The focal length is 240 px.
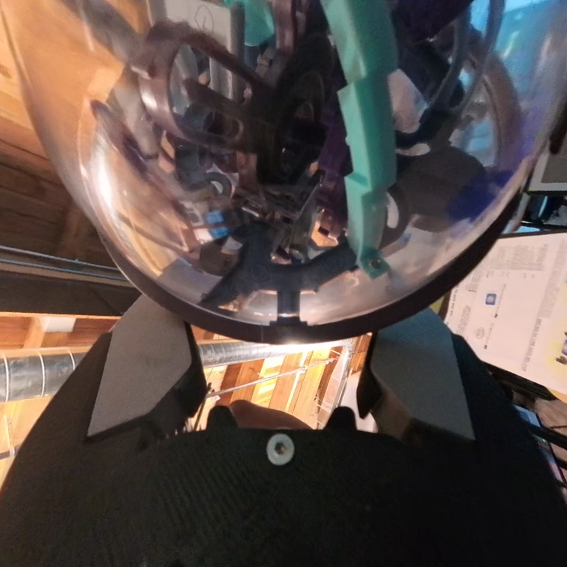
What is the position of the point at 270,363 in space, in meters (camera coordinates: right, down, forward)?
(-0.233, 1.486, 4.426)

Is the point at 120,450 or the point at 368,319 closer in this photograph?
the point at 120,450

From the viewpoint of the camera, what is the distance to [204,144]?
6.1 cm

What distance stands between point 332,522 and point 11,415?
250.7cm

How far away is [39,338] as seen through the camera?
153.0 cm

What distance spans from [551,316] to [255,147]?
629 millimetres

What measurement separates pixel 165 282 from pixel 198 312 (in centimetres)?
1.4

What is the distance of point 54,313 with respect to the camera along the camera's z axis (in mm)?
933

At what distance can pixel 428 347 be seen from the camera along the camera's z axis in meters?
0.08

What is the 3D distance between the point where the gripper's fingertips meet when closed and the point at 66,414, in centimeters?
11.7

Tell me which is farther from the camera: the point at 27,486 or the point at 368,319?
the point at 368,319

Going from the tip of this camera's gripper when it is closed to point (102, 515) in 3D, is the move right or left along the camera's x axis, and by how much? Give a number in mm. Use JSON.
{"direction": "left", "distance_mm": 31}

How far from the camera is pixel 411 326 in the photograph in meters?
0.09

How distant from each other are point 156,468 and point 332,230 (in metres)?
0.07

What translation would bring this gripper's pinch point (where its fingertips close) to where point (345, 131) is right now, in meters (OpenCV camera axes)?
(0.015, -0.021, -0.096)

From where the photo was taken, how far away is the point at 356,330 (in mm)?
81

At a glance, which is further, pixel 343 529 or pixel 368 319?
pixel 368 319

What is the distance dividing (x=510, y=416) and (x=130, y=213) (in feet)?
0.38

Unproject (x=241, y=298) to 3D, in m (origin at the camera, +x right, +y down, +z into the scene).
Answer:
(-0.014, 0.005, 0.080)

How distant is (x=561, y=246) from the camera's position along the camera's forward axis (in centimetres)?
44.6

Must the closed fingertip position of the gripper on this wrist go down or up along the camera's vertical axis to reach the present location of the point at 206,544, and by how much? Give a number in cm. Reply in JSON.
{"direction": "down", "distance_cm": 5.7}

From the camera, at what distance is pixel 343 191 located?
6.2cm

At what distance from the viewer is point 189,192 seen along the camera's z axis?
0.218 ft

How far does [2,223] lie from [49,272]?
0.48m

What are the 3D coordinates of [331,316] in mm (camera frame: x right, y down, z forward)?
(16, 11, 80)
